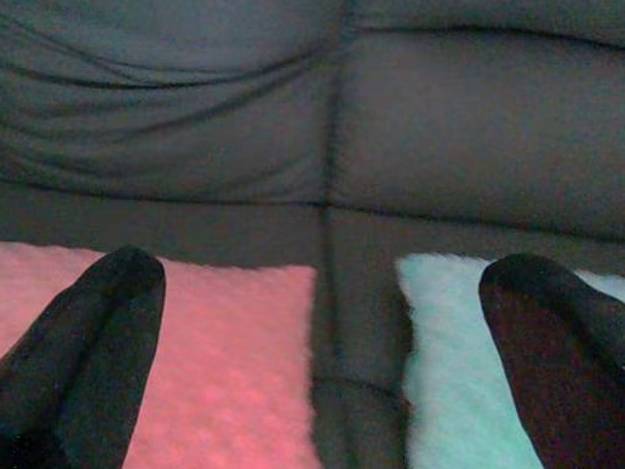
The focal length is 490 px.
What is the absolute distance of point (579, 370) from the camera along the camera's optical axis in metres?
0.07

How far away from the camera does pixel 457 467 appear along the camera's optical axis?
0.35 meters

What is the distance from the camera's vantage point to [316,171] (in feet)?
2.17

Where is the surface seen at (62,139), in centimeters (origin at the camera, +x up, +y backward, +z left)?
(11.3, -57.1, 29.9)

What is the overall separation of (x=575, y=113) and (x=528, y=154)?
2.98 inches

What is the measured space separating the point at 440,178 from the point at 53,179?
489 mm

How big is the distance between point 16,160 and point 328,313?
0.42 metres

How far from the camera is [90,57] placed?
54.7 cm

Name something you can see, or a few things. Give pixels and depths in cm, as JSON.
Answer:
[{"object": "pink pillow", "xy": [223, 376], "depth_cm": 33.4}, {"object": "mint pillow", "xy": [466, 376], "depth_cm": 38.5}]

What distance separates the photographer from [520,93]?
63.1cm

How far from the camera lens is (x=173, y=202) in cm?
61.8

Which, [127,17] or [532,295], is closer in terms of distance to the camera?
[532,295]

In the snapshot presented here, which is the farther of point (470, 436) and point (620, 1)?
point (620, 1)

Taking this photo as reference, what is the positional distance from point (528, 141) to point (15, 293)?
1.947 ft

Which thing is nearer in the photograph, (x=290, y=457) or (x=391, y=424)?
(x=290, y=457)

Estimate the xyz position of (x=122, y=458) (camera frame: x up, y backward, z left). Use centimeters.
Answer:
(-3.6, -7.7, 3.1)

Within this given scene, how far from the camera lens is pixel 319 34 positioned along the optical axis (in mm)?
612

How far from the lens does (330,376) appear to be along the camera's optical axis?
462 mm
